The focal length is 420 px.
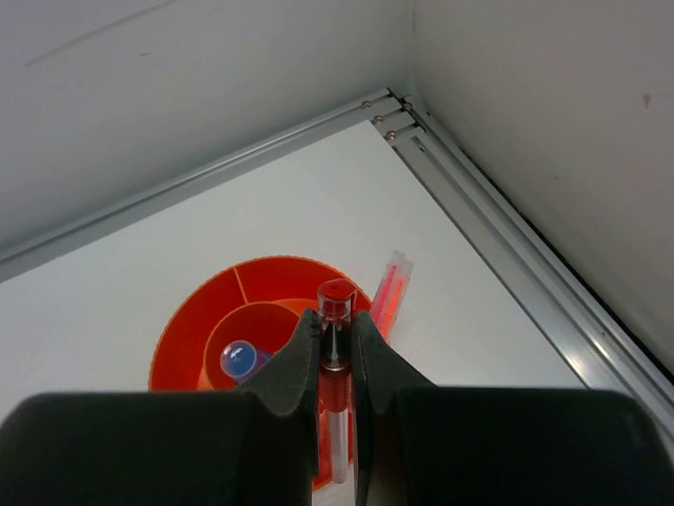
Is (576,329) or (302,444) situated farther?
(576,329)

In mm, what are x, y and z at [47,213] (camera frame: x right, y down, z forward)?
(-319, -46, 445)

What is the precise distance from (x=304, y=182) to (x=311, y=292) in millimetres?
175

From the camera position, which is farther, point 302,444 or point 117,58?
point 117,58

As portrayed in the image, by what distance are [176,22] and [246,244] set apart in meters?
0.209

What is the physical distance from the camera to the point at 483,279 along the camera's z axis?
14.64 inches

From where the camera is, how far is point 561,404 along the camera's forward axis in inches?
1.33

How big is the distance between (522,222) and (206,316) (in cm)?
31.9

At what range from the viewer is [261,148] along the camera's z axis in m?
0.485

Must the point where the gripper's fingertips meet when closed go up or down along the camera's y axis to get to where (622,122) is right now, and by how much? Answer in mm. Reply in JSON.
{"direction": "up", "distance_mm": 120}

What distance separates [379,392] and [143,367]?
1.098 ft

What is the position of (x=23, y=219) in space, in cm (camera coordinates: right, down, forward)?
(-33.9, -3.8, 43.6)

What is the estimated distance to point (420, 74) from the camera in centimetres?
51.4

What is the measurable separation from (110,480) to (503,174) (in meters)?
0.477

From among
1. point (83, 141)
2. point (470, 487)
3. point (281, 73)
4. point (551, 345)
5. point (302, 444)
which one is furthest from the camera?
point (281, 73)

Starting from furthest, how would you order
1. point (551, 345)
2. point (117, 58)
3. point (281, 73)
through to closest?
1. point (281, 73)
2. point (117, 58)
3. point (551, 345)

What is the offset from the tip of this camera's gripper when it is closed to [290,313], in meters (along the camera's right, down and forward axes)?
(-0.029, 0.011, 0.099)

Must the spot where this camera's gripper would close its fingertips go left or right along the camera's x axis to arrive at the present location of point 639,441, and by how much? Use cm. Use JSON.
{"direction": "right", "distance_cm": 2.5}

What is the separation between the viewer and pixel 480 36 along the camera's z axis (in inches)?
15.25

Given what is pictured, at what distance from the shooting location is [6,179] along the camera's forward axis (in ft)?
1.309

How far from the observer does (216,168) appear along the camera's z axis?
1.558ft

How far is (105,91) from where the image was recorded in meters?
0.382

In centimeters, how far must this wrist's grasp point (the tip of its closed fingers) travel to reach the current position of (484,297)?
25.0

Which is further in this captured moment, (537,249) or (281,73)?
(281,73)

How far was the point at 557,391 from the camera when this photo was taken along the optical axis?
35 mm

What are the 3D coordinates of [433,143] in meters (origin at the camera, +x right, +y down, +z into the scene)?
(0.105, -0.129, 0.477)

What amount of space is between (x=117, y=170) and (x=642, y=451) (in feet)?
1.659
